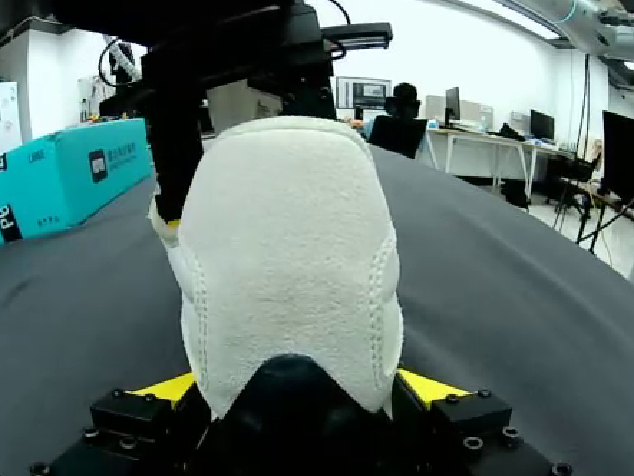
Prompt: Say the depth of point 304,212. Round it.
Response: Point 304,212 sits about 8 cm away.

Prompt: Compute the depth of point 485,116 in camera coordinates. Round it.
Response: Maybe 324 cm.

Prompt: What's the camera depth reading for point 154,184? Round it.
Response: It's about 58 cm away.

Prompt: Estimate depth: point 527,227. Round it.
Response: I'd estimate 32 cm.

